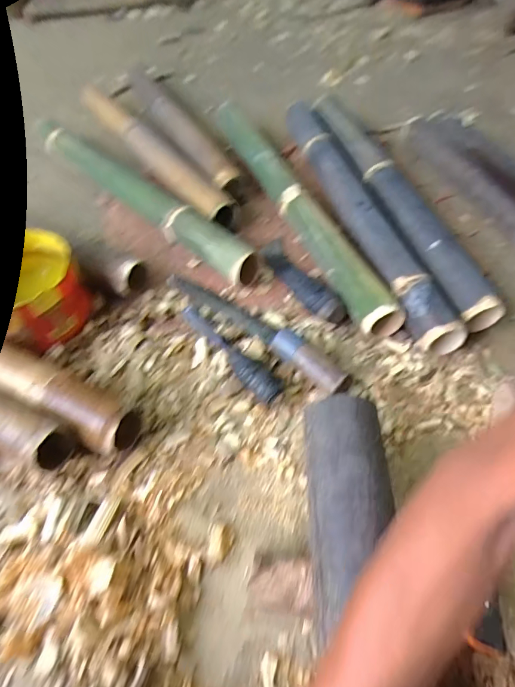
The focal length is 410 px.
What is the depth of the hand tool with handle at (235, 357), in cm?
53.9
